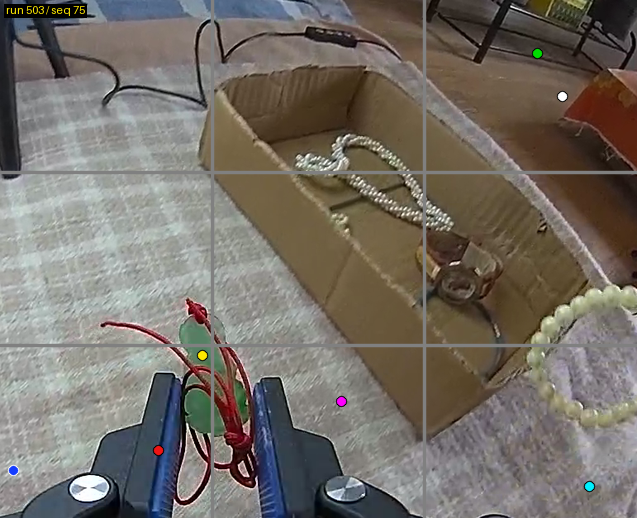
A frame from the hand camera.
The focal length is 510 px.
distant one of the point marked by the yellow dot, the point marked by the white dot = The point marked by the white dot
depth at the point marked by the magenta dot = 27 cm
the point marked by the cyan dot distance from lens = 29 cm
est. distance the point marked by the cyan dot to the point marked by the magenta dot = 20 cm
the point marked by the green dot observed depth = 226 cm
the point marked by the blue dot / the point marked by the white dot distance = 228 cm
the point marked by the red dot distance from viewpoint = 9 cm
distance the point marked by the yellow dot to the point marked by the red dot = 4 cm
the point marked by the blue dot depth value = 19 cm
